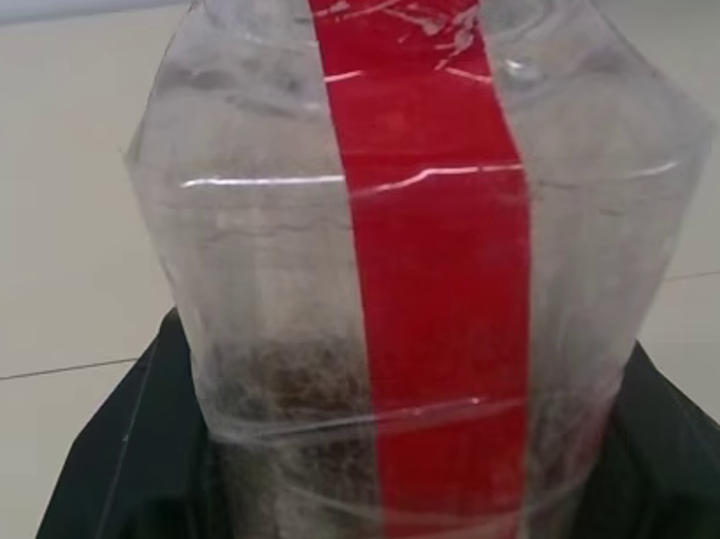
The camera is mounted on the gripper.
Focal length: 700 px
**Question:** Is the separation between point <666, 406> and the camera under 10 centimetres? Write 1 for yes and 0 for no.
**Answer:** 1

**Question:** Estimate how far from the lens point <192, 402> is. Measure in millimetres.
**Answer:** Around 66 millimetres.

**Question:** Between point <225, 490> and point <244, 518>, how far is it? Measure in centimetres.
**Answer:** Around 0.4 centimetres.

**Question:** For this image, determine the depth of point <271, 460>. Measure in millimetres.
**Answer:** Around 63 millimetres.

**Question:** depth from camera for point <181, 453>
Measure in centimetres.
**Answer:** Around 6.1 centimetres.

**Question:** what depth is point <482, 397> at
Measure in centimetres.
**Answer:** Around 6.0 centimetres.

